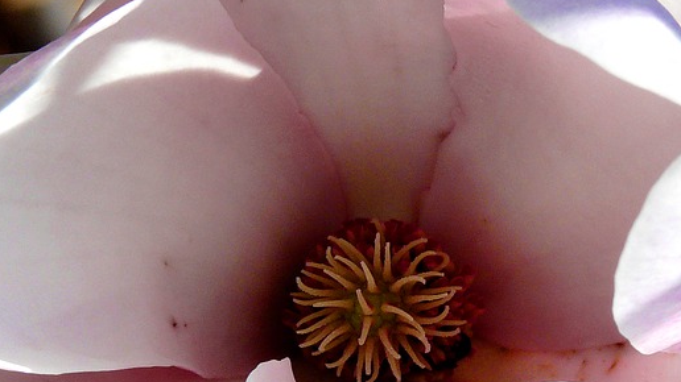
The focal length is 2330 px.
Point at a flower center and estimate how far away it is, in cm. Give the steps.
Position in the image: (382, 303)
Edge pixels: (291, 290), (477, 315)
Size in the image = √((477 − 291)² + (315 − 290)²) = 188 px
Real size ≈ 2.5 cm
Depth = focal length × real size ÷ size in the image = 2330 × 2.5 ÷ 188 = 31.0 cm
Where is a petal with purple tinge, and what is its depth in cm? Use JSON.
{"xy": [106, 204], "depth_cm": 27.5}
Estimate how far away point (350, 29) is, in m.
0.280
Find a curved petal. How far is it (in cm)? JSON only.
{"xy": [346, 1], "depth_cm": 27.7}
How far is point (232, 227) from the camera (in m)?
0.295
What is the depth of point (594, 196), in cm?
27.8
